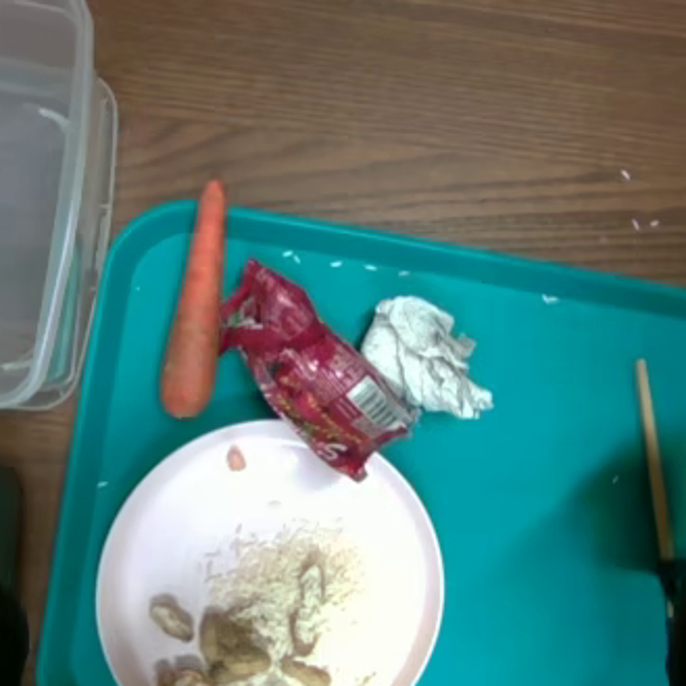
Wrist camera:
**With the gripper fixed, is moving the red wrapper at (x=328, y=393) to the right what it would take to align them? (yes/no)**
yes

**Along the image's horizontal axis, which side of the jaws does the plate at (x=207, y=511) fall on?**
left

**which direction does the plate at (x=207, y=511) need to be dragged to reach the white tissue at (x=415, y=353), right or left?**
right

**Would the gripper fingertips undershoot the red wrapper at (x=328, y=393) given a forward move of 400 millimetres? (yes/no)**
no

